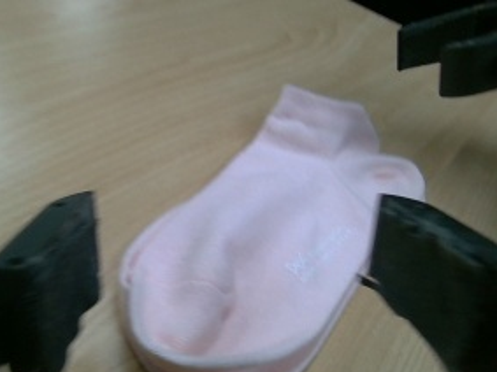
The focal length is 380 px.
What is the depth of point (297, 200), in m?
0.178
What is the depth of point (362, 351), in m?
0.143
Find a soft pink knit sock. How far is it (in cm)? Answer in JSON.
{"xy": [241, 267], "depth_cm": 14.4}
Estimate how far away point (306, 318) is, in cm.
13.9
